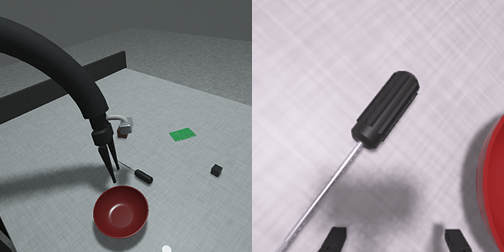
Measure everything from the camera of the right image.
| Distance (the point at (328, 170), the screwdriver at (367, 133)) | 38 mm |
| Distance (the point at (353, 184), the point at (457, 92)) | 111 mm |
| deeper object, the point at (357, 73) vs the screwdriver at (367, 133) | The point at (357, 73) |
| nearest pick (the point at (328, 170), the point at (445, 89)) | The point at (328, 170) |
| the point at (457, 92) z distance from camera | 185 mm |
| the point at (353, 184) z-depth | 151 mm |
